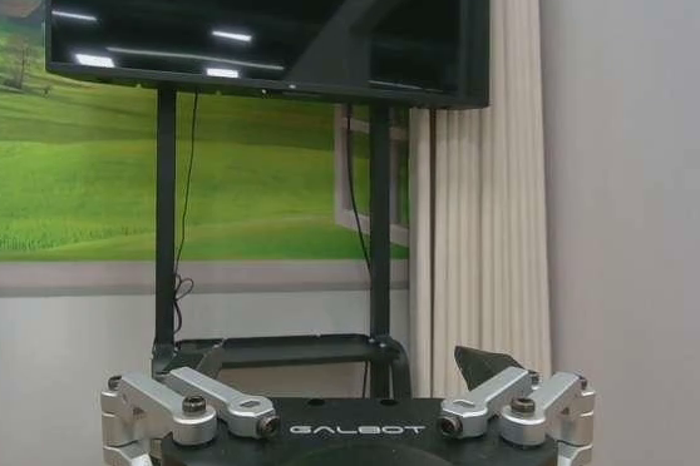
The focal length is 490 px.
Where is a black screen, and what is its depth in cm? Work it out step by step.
Position in the image: (261, 13)
Endpoints: (45, 23), (488, 23)
Size in the image = 488 - 45 = 443 px
Actual size ≈ 94.7 cm
Distance from the camera = focal length · actual size / size in the image = 490 · 94.7 / 443 = 104.7 cm
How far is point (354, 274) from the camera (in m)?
1.314
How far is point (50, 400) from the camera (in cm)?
116.0
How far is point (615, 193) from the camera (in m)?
1.102
